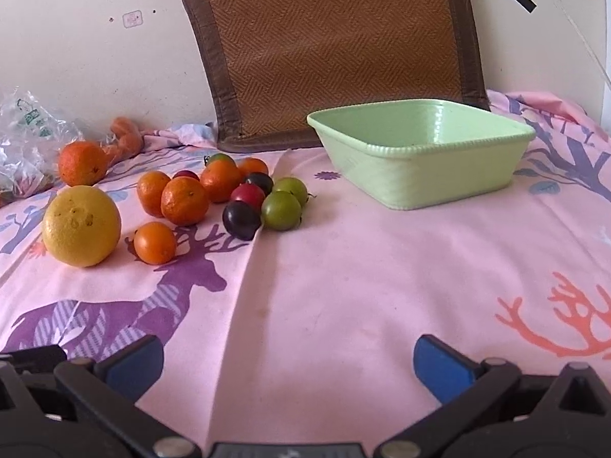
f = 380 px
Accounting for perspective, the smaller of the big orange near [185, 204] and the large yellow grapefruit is the big orange.
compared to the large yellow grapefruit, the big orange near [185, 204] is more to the right in this shot.
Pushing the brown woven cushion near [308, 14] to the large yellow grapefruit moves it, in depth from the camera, closer
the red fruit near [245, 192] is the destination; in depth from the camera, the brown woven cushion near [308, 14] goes closer
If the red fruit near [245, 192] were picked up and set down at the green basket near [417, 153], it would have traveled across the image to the right.
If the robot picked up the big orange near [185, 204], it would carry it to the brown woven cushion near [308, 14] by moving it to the right in the frame.
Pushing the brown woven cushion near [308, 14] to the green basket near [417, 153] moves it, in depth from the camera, closer
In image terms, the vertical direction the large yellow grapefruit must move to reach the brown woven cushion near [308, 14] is up.
